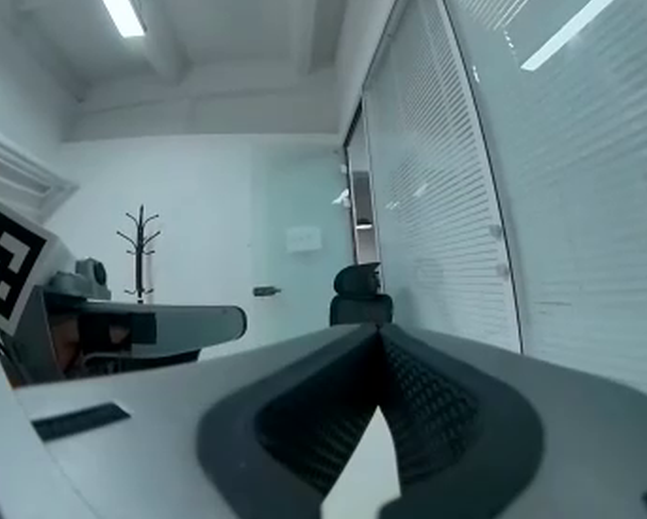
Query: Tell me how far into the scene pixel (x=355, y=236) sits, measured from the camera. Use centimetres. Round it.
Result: 242
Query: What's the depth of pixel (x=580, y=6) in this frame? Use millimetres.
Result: 232
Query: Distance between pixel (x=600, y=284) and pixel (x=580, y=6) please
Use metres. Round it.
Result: 0.50
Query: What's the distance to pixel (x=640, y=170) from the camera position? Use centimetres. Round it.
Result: 24
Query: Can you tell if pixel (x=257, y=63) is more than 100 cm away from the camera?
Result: Yes
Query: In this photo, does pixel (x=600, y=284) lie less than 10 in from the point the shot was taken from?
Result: No
